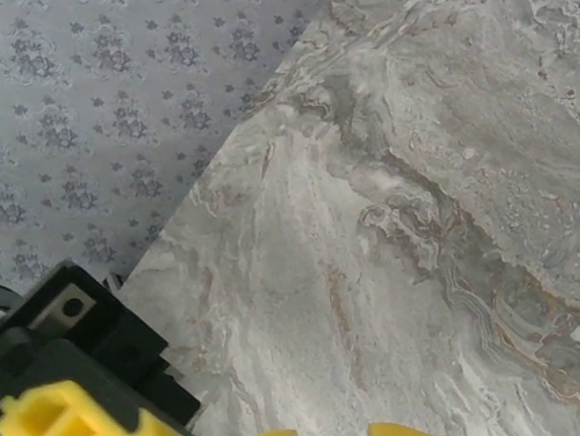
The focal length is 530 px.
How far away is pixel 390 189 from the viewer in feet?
1.531

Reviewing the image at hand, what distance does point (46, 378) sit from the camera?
122 millimetres

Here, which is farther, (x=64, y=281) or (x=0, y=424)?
(x=64, y=281)

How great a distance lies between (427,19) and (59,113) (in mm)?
438

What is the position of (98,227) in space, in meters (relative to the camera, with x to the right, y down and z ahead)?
(-0.257, 0.014, 0.733)

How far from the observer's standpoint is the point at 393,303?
408mm

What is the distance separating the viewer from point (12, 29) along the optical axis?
60.5cm

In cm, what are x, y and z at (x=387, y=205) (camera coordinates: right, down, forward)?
(8.5, -1.0, 45.9)

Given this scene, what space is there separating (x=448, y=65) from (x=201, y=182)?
1.166 feet

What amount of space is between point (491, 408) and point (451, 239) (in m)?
0.130

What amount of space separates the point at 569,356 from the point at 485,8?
0.334m

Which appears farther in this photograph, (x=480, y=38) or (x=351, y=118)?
(x=351, y=118)

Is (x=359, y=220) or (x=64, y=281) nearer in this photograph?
(x=64, y=281)

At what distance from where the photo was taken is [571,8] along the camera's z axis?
1.372 ft

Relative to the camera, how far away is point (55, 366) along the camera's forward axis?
0.406ft

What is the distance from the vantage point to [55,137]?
2.187ft

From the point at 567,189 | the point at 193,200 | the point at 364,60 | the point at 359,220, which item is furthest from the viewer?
the point at 193,200

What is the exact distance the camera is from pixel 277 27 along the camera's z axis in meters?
0.745

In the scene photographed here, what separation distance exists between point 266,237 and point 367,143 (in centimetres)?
14.2

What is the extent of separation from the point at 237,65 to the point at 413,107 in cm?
32.5

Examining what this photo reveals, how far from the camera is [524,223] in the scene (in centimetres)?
36.1

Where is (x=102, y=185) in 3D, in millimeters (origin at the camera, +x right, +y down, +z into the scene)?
(-244, -42, 716)

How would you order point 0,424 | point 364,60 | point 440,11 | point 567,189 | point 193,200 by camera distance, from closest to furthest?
point 0,424
point 567,189
point 440,11
point 364,60
point 193,200
